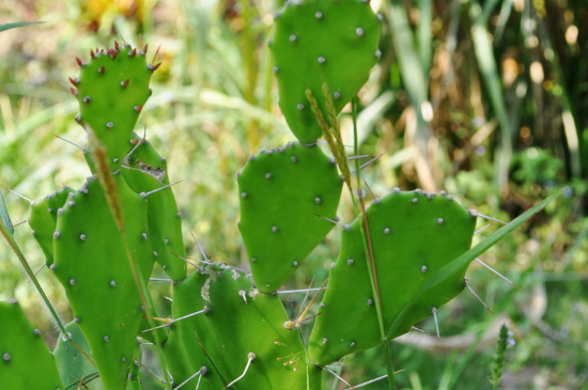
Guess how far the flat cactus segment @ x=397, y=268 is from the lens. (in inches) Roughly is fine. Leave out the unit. 27
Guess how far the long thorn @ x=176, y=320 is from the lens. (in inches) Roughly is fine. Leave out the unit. 28
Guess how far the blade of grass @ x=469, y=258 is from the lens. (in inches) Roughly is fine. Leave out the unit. 23
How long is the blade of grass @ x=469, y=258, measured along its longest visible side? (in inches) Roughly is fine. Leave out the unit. 7
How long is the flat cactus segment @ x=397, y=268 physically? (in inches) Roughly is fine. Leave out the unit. 7
